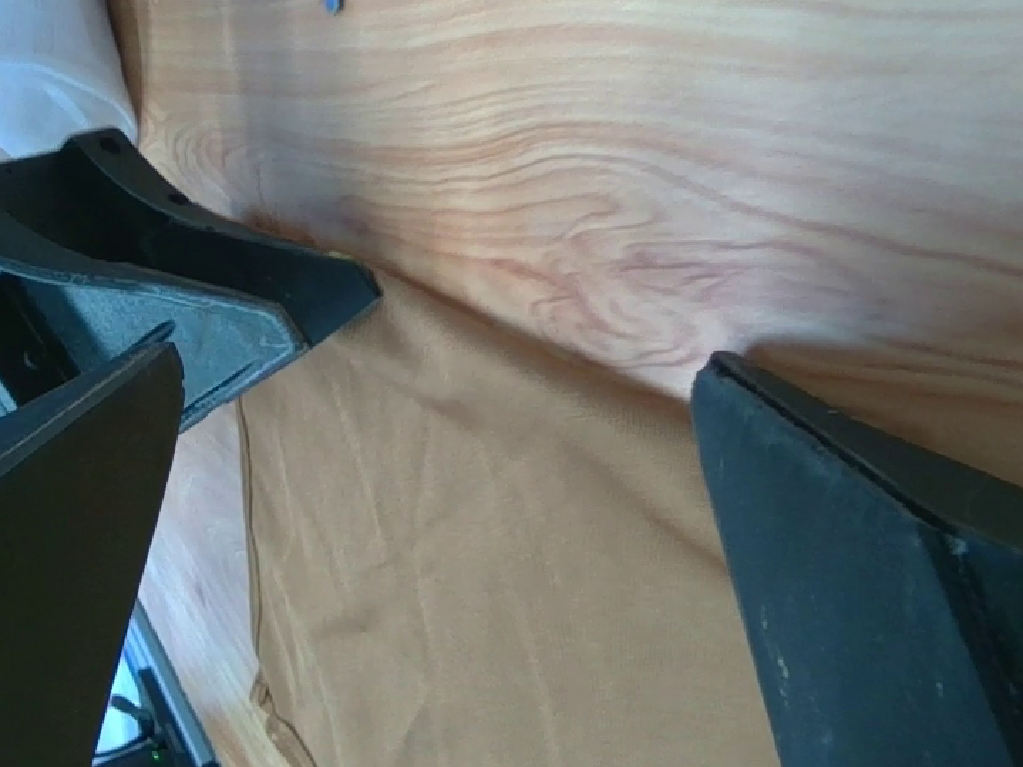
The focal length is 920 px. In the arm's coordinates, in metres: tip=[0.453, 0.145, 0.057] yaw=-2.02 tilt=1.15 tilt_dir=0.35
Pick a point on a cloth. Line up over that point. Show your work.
Cloth: pixel (501, 633)
Spot straight below the gripper: (628, 332)
Error right in the picture ≈ -0.047 m
Error up in the picture ≈ -0.089 m
Picture right, in the arm's axes = (cos(yaw), sin(yaw)) = (cos(-2.02), sin(-2.02)) = (-0.434, -0.901)
Picture up, in the arm's axes = (-sin(yaw), cos(yaw)) = (0.901, -0.434)
Move = error right · picture right + error up · picture up = -0.047 · (-0.434, -0.901) + (-0.089) · (0.901, -0.434) = (-0.060, 0.081) m
New position = tip + move = (0.453, 0.145) + (-0.060, 0.081) = (0.393, 0.226) m
Length of the move = √((-0.060)² + 0.081²) = 0.101 m
Already lined up (within 0.02 m)? 0.101 ≥ 0.02, so no
